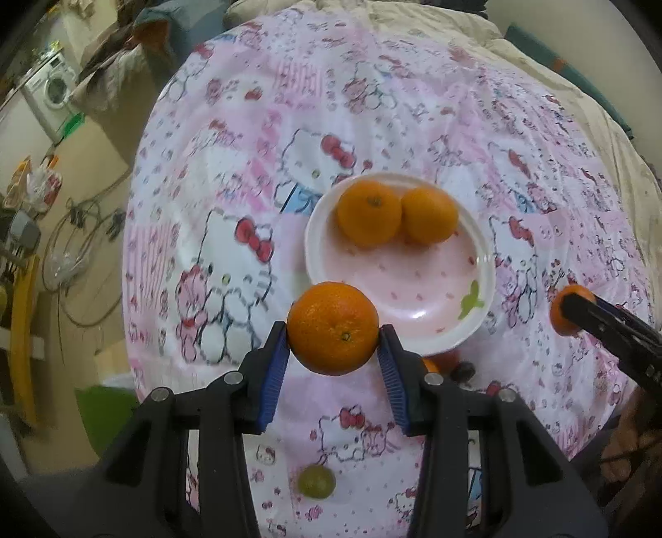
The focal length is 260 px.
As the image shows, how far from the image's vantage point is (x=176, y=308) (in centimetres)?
19.6

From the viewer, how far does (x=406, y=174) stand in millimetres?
272

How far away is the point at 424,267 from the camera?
10.01 inches

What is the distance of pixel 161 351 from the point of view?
0.187 m

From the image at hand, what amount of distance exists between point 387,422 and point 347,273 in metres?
0.145

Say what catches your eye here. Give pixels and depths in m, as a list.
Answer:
- green grape (317, 482): 0.142 m

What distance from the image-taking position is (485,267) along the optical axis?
0.237m

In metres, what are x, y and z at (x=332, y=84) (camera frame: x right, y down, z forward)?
(0.000, -0.300, 0.345)

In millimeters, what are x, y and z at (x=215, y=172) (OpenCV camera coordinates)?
(-122, -98, 235)

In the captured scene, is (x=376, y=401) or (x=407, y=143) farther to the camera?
(x=407, y=143)

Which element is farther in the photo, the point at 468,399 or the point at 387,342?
the point at 387,342

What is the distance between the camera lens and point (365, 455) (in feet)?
0.572

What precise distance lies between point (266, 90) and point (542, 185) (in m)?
0.468

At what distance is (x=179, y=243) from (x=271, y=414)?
20.9 centimetres

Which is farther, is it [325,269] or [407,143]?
[407,143]

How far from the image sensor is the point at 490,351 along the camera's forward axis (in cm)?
21.7

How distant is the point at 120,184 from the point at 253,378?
1257 mm

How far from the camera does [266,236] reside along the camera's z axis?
0.766 feet
